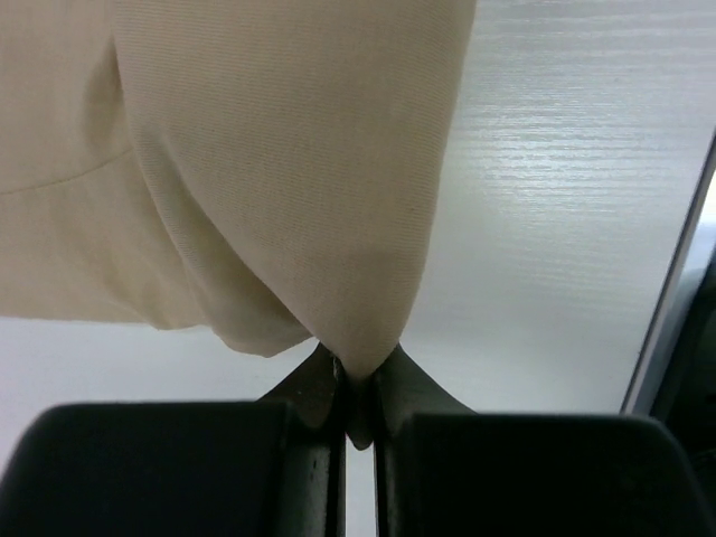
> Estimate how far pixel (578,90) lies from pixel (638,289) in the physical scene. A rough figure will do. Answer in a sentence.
The distance separating pixel (638,289) and pixel (578,90) is roughly 85 millimetres.
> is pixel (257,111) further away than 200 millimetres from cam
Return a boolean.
False
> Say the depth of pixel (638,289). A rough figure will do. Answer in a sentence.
Along the camera's viewing axis, pixel (638,289) is 178 millimetres out.
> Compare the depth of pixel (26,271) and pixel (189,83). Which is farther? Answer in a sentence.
Of the two, pixel (26,271) and pixel (189,83), the farther is pixel (26,271).
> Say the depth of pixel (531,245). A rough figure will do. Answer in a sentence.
The depth of pixel (531,245) is 176 millimetres.
